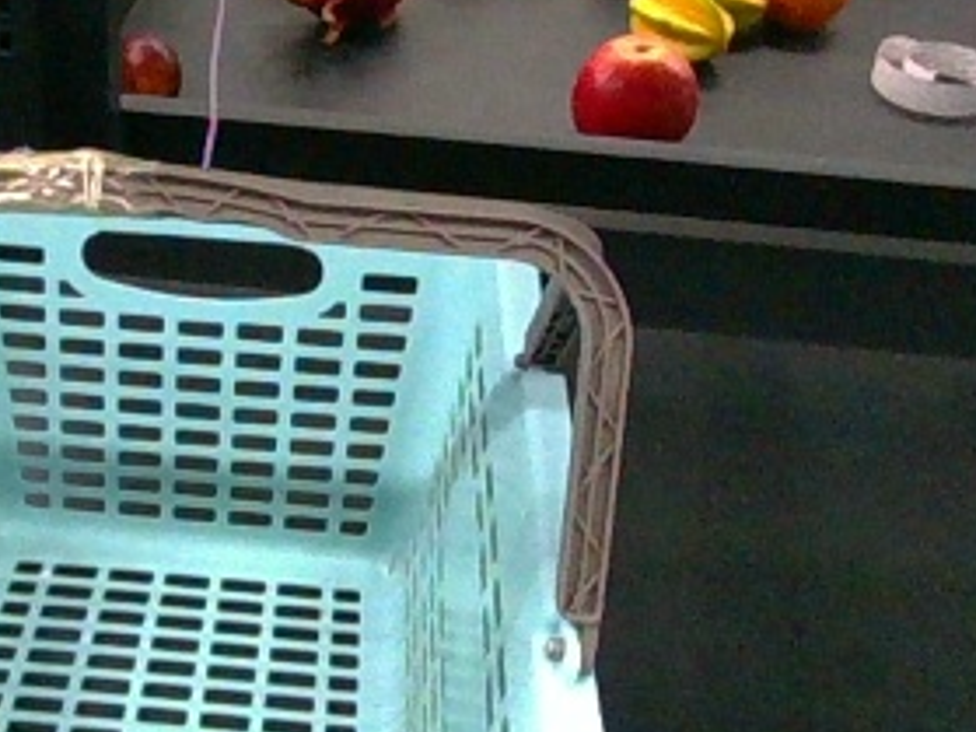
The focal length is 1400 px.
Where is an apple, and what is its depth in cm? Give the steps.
Position in the image: (634, 89)
Edges: (575, 85), (697, 85)
Size in the image = 697 - 575 = 122 px
Physical size ≈ 9.3 cm
Distance from the camera = focal length × physical size / size in the image = 1400 × 9.3 / 122 = 106.7 cm
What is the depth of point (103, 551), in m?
0.698
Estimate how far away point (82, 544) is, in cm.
69.8
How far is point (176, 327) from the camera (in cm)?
64.3
